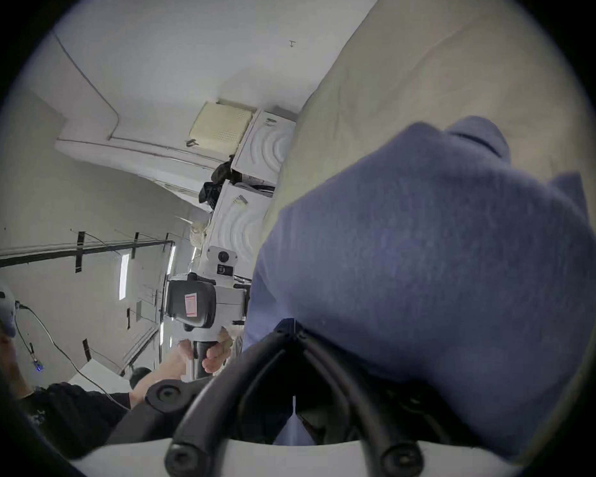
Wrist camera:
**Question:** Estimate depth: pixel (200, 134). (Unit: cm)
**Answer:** 118.2 cm.

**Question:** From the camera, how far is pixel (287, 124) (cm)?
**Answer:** 121.7 cm.

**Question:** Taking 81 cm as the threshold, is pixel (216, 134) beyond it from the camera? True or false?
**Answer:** True.

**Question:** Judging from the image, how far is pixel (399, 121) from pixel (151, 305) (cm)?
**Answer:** 419.6 cm.

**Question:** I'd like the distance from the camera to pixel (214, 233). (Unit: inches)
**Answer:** 42.8 in.

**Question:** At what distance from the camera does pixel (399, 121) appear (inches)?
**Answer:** 4.1 in.

